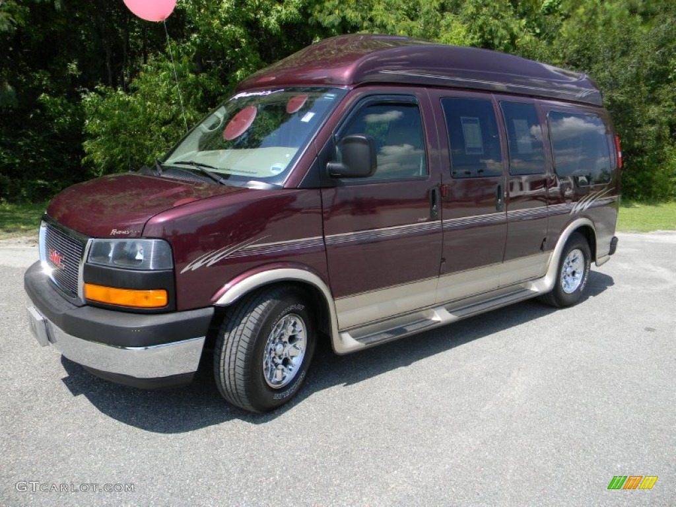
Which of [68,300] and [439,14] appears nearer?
[68,300]

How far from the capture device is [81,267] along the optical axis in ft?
10.8

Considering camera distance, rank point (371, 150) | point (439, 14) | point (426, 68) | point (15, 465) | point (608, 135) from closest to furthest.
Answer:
point (15, 465), point (371, 150), point (426, 68), point (608, 135), point (439, 14)

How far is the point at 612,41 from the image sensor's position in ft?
50.6

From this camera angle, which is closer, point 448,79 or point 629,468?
point 629,468

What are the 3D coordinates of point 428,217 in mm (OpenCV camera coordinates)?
(713, -285, 4371)

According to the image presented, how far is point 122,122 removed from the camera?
1035 centimetres

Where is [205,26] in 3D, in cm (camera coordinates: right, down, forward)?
(-265, -455, 1105)

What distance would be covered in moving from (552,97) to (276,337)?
4.03 meters

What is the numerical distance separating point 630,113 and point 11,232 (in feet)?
48.8

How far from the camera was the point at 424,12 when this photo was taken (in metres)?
13.0

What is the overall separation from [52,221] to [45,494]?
186 centimetres

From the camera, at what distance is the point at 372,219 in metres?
4.00

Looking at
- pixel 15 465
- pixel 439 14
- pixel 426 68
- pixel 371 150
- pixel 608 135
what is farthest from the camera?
pixel 439 14

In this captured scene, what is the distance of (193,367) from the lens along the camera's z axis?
327 cm

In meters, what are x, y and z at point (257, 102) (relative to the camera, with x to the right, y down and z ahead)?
(-0.64, -1.20, 4.38)

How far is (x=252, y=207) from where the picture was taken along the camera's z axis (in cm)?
338

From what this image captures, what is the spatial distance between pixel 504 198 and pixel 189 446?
11.2 feet

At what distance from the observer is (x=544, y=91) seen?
564cm

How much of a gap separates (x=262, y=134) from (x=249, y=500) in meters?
2.45

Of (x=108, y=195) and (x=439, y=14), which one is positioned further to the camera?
(x=439, y=14)

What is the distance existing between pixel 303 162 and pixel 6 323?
3317 mm

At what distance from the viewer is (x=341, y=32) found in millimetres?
12500
